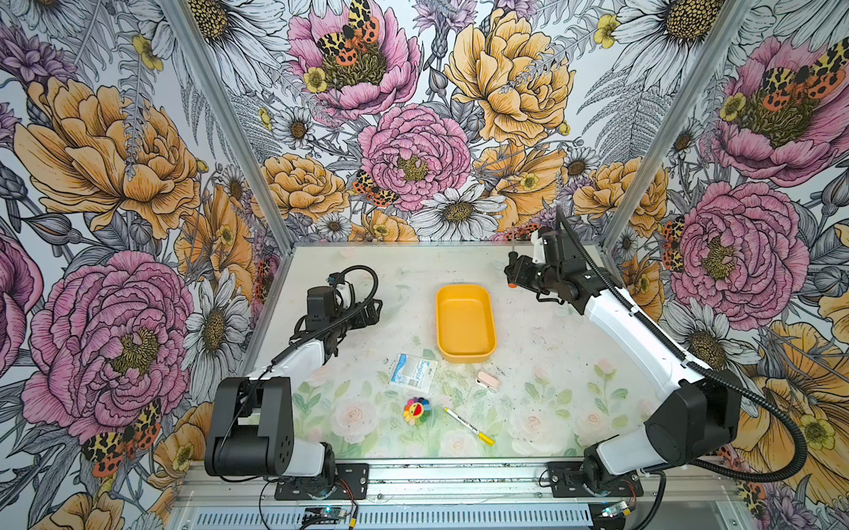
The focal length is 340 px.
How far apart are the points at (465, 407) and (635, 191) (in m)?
0.86
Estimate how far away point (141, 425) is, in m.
0.65
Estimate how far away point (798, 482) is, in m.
0.63
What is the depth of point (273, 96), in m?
0.88
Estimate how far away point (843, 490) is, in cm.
56.0
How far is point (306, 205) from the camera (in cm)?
115.2
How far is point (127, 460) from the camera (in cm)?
62.1
